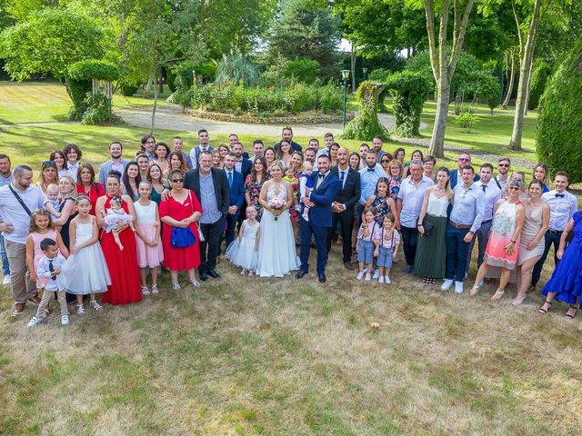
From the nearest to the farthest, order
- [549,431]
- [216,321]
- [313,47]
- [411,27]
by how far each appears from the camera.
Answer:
[549,431] < [216,321] < [411,27] < [313,47]

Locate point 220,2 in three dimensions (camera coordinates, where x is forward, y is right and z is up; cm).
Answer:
(3612, -582, 1783)

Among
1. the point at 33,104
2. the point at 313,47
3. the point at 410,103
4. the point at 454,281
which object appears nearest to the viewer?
the point at 454,281

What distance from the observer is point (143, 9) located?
14992 millimetres

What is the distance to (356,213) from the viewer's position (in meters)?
7.31

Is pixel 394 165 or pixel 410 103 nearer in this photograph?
pixel 394 165

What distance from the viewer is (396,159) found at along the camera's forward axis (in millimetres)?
7293

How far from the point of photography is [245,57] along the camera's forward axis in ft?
109

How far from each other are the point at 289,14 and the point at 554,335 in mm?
38020

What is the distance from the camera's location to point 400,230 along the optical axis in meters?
7.01

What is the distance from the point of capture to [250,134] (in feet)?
59.6

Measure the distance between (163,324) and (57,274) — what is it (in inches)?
53.6

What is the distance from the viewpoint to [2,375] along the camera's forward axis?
4.45m

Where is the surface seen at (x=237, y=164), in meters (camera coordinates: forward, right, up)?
(7.40, -0.90, 0.90)

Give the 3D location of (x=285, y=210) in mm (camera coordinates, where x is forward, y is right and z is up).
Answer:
(6672, -76, 118)

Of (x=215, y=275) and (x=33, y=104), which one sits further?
(x=33, y=104)

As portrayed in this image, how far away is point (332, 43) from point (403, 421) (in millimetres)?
39653

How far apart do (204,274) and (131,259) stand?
4.13ft

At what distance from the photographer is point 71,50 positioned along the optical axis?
20.1 meters

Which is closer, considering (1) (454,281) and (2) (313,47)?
(1) (454,281)

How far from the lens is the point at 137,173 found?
604cm

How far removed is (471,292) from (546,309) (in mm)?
952

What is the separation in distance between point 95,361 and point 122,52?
70.4 ft
